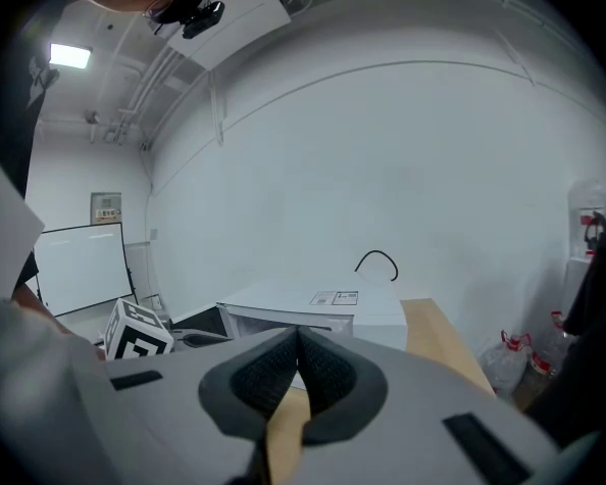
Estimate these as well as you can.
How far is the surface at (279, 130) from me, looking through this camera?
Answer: 820 millimetres
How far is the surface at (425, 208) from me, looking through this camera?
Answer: 599 millimetres
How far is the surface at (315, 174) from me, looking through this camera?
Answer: 774 millimetres
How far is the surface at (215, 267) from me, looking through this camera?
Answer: 1132 millimetres
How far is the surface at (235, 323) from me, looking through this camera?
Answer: 369 millimetres
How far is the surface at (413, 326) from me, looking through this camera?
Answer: 464 millimetres
